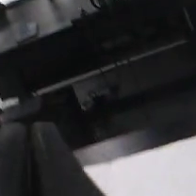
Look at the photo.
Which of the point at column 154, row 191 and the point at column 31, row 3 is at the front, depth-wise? point at column 154, row 191
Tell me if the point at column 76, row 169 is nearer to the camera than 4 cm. nope
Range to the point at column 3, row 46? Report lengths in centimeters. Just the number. 113.2
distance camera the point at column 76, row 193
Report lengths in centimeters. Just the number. 8.7
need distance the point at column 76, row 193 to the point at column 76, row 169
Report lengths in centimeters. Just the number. 0.9
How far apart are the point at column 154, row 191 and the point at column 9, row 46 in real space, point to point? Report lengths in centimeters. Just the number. 72.9
